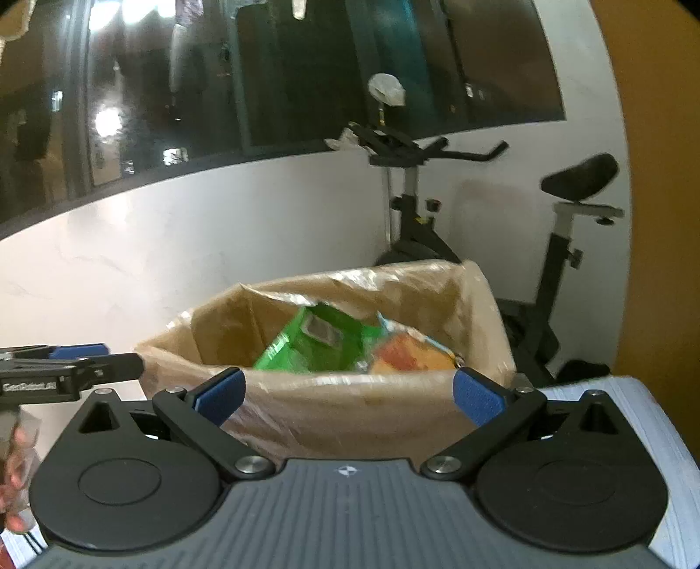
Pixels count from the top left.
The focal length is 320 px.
- What's the z-distance of the spot at [526, 61] from the camera? Tell me briefly.
- Seen from the camera, the spot at [526, 61] lies at a depth of 0.879 m.
- Locate the orange bag and estimate the distance from the camera (meters).
- [411, 355], 0.264 m
- Locate the box and estimate the distance from the camera (meters).
- [350, 411], 0.169 m
